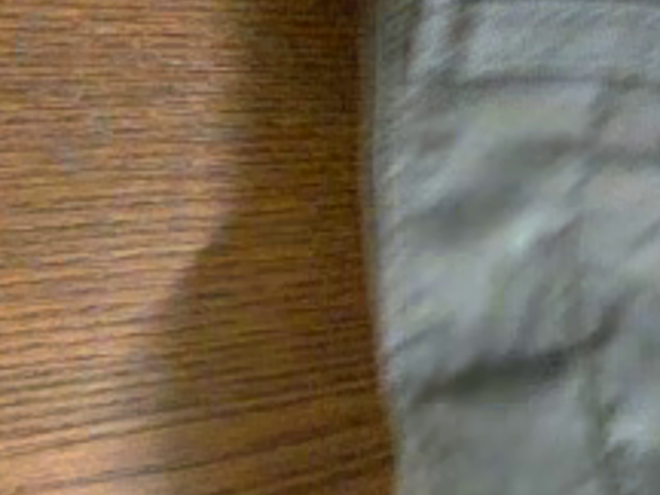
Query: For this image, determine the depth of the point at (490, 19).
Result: about 0.153 metres
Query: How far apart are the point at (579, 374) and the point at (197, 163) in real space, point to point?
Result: about 0.076 metres
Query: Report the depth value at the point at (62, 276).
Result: about 0.143 metres
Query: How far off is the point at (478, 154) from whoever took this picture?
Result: about 0.157 metres
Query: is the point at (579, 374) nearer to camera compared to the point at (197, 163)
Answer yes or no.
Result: no
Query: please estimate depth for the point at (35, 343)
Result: about 0.143 metres
